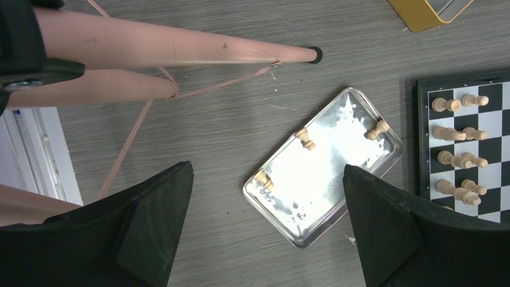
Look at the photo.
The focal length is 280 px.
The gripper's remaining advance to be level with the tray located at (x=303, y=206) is 7.8 cm.
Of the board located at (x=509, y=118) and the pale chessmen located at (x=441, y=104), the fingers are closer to the pale chessmen.
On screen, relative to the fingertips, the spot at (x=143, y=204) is lower.
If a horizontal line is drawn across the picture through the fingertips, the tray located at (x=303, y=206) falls below it.
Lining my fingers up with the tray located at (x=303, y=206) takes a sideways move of 4.4 cm right.
